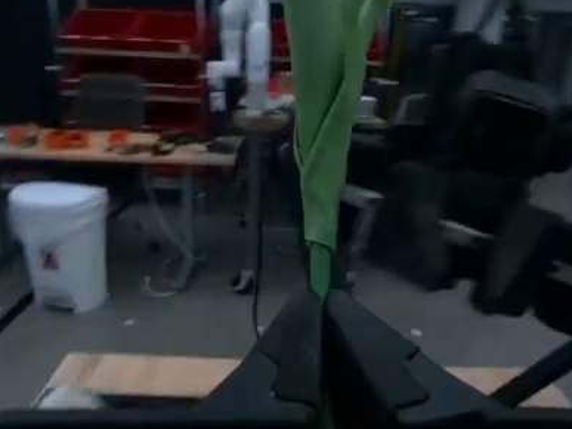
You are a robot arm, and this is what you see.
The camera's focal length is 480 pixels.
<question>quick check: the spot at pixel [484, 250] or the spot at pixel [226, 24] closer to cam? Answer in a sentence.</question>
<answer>The spot at pixel [484, 250] is nearer.</answer>
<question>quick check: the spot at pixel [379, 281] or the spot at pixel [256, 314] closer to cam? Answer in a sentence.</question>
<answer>The spot at pixel [256, 314] is nearer.</answer>
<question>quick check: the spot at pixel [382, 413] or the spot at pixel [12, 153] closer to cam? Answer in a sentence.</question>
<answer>The spot at pixel [382, 413] is nearer.</answer>
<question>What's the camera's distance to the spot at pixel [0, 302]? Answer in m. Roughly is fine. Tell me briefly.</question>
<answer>2.5 meters or so.</answer>
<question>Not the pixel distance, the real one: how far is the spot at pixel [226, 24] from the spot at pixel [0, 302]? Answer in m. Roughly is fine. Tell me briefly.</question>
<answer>Best guess: 1.8 meters.</answer>
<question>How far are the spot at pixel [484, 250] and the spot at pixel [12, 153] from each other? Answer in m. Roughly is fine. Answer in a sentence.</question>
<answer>My estimate is 2.7 meters.</answer>
